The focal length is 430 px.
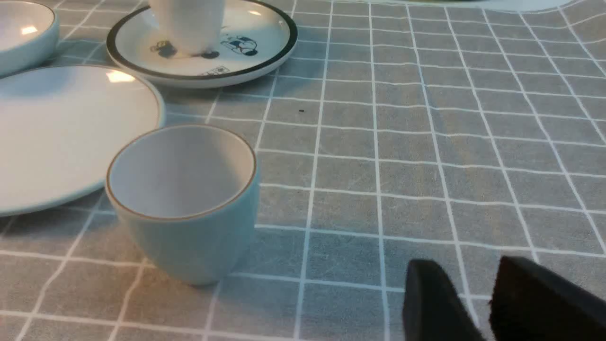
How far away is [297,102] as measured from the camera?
0.392 meters

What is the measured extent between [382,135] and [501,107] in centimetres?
12.1

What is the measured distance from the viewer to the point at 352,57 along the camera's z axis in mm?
452

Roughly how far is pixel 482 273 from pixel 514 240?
3.9 centimetres

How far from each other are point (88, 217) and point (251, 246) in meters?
0.113

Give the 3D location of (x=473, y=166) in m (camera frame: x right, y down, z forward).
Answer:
(0.127, -0.009, 0.336)

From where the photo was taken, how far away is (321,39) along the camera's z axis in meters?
0.481

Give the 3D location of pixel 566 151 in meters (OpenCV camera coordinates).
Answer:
(0.208, -0.022, 0.351)

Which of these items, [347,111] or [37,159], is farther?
[347,111]

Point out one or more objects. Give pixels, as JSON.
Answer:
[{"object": "cup", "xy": [184, 203]}]

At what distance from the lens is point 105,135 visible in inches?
13.27

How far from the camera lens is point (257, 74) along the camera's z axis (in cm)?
40.0

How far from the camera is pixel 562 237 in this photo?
0.947 feet

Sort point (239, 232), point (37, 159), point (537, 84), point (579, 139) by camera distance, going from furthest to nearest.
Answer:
point (537, 84), point (579, 139), point (37, 159), point (239, 232)

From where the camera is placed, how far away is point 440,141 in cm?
35.6

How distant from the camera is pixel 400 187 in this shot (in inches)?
12.51

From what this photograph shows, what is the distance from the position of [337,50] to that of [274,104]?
0.392 feet

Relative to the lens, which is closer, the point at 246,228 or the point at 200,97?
the point at 246,228
